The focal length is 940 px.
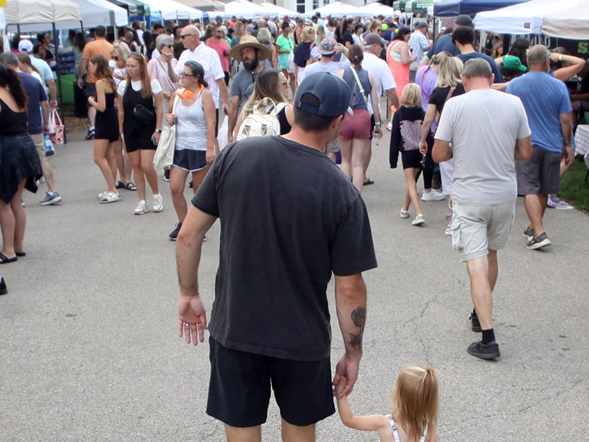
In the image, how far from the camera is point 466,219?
590 cm

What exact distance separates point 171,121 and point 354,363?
6.60 m

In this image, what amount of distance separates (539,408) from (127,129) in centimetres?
595

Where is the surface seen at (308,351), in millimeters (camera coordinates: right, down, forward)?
(48, 433, 3107)

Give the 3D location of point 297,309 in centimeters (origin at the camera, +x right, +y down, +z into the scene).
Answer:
(1, 30, 311)

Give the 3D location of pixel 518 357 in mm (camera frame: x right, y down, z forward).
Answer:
(1416, 864, 5901)

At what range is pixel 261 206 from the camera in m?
3.06

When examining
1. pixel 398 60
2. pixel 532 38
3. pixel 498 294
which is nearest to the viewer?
pixel 498 294

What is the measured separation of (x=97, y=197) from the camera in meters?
11.4

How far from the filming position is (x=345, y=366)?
3.25 m

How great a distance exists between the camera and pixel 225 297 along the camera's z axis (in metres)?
3.17

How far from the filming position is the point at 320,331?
10.4 feet

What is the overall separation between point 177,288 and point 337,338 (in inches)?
67.7

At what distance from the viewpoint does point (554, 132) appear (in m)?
8.46

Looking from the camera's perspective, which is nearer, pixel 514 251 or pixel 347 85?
pixel 347 85

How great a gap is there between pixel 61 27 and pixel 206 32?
226 inches

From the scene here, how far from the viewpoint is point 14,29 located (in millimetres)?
20880

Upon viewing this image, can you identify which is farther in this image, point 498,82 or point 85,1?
point 85,1

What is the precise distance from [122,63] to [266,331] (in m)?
8.58

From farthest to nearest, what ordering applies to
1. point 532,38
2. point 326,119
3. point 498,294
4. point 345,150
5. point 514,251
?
1. point 532,38
2. point 345,150
3. point 514,251
4. point 498,294
5. point 326,119

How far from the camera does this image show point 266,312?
3.10m

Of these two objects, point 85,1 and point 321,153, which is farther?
point 85,1

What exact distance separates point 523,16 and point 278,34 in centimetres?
1172
